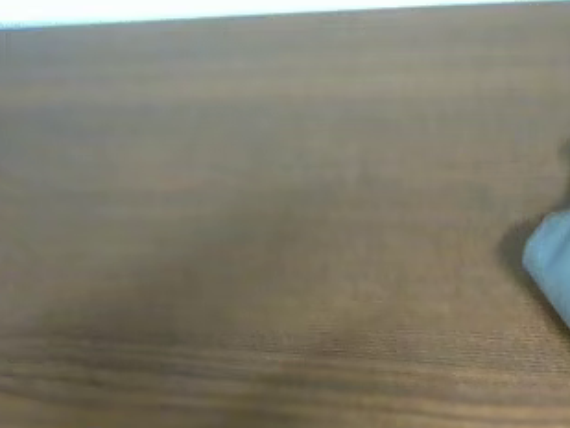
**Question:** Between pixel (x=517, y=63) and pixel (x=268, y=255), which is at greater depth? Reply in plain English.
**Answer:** Pixel (x=517, y=63) is the more distant one.

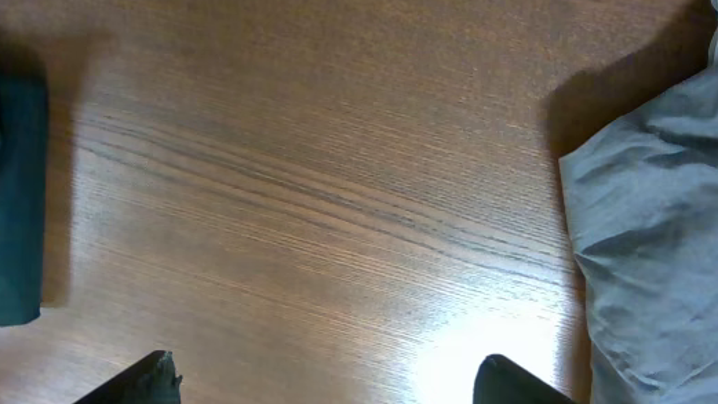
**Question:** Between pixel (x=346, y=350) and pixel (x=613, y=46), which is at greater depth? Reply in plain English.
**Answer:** Pixel (x=346, y=350) is the more distant one.

